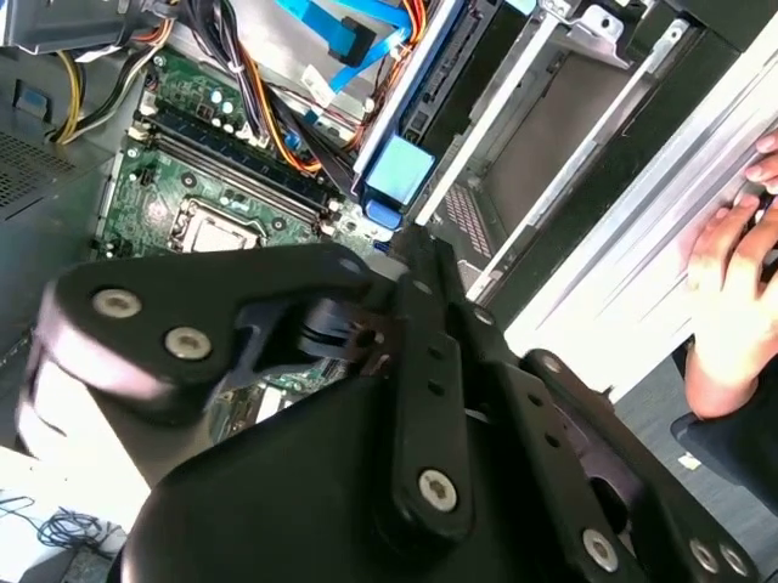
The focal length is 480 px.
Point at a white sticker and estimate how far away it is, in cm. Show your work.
Position in the image: (314, 81)
Endpoints: (305, 69), (330, 104)
Apparent size = sqrt((330 - 305)^2 + (104 - 69)^2) = 43 px
Actual size: about 2.6 cm
Distance = focal length * actual size / apparent size = 480 * 2.6 / 43 = 29.0 cm
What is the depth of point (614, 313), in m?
0.449
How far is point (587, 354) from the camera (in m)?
0.475
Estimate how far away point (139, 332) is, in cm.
7.0
